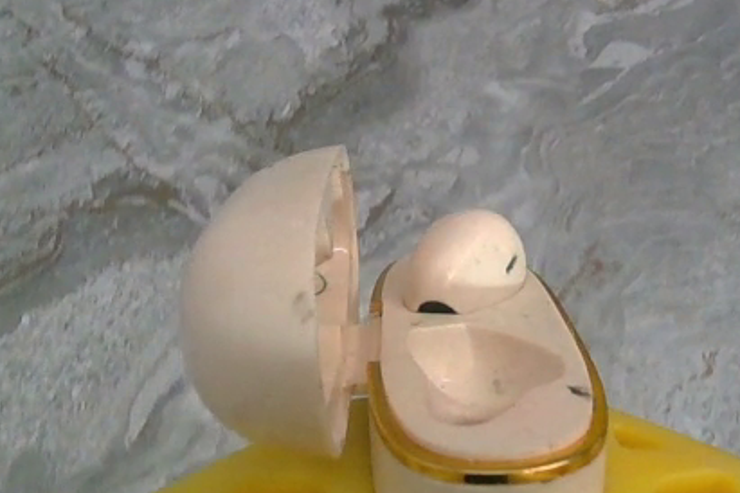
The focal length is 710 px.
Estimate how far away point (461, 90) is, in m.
0.314
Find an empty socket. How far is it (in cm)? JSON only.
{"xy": [470, 366], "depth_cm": 6.6}
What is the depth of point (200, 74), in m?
0.306
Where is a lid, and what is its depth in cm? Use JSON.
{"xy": [272, 294], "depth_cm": 5.9}
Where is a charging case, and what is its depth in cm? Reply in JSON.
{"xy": [488, 474], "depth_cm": 5.4}
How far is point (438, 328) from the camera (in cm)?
6.8
